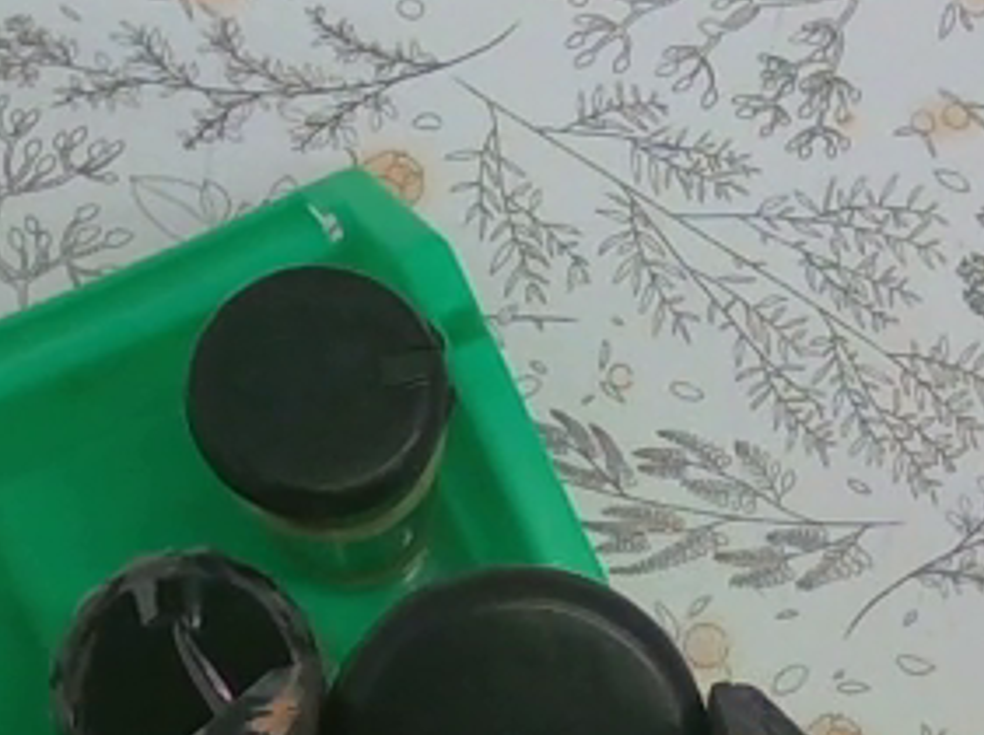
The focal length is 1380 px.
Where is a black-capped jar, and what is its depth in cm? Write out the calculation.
Pixel: (316, 379)
Edges: (189, 391), (442, 444)
Apparent size = sqrt((442 - 189)^2 + (444 - 391)^2) = 258 px
True size: about 4.0 cm
Distance = focal length * true size / apparent size = 1380 * 4.0 / 258 = 21.4 cm
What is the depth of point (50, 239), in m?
0.325
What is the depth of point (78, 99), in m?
0.330
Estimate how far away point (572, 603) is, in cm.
14.2
